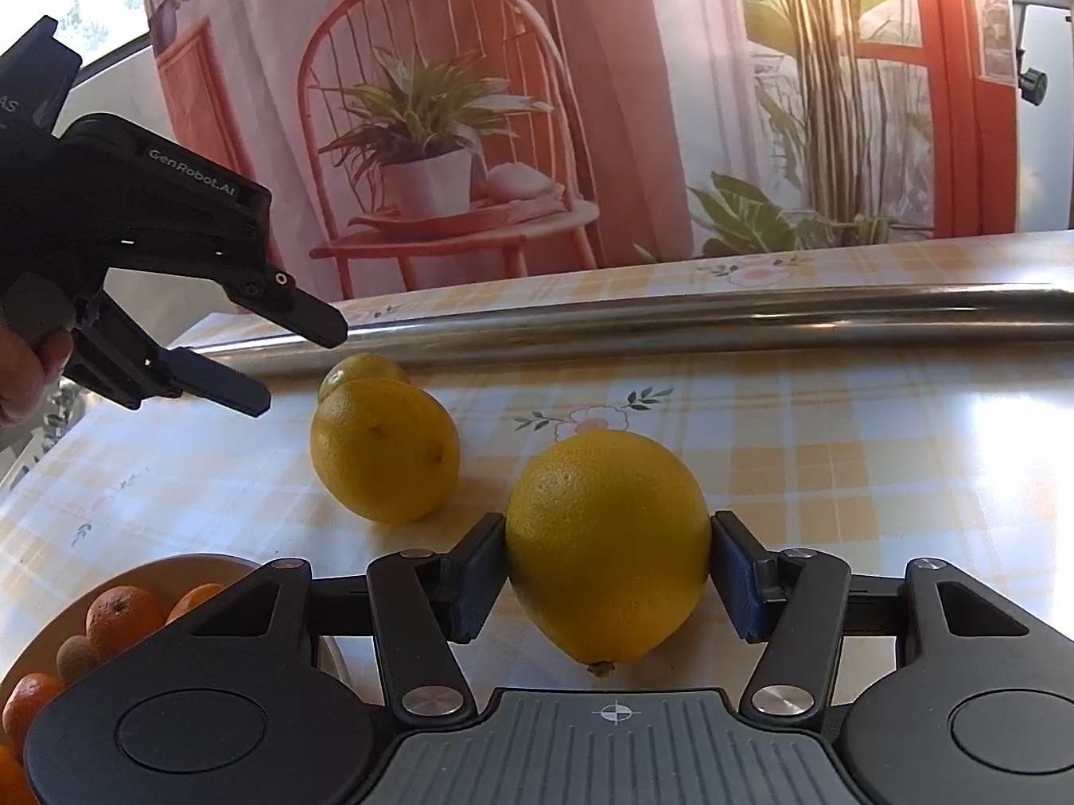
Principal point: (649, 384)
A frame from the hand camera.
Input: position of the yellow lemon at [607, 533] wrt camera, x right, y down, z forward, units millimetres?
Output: (-1, 29, 117)
